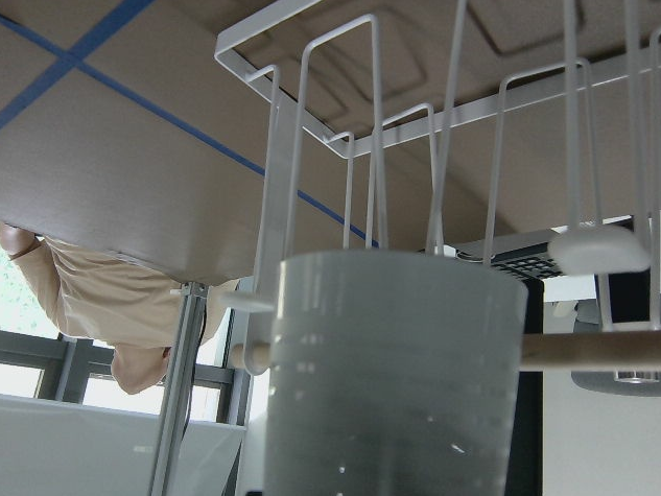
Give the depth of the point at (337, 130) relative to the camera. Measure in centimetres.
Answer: 35.3
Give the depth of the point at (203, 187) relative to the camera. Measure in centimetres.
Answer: 46.5
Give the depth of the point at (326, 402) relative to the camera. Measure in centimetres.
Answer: 10.9
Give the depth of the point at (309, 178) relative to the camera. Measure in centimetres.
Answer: 42.8
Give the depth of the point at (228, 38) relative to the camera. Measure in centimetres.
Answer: 26.4
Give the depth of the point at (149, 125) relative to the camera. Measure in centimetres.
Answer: 36.9
